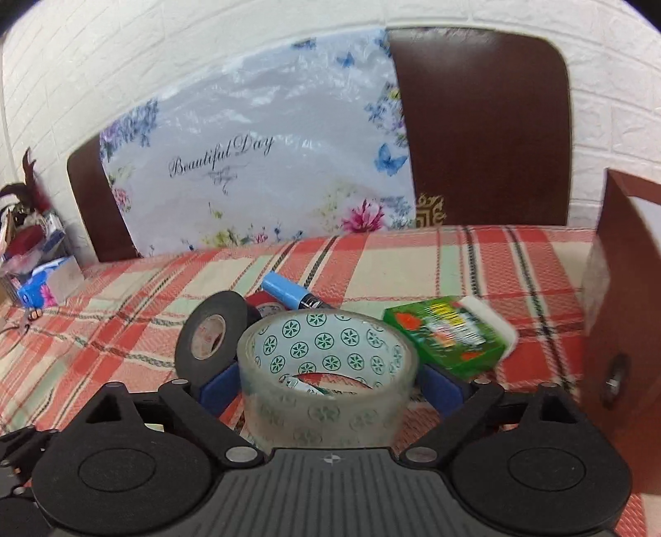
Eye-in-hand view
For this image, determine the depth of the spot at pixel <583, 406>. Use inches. 4.8 inches.
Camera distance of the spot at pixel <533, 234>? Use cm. I'd say 27.6 centimetres.
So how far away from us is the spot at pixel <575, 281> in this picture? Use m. I'd estimate 0.207 metres.
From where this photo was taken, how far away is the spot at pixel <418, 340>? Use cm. It's 15.9 centimetres away.
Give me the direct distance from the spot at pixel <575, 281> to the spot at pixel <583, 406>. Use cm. ~13.2 centimetres
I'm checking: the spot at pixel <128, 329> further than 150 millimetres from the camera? yes
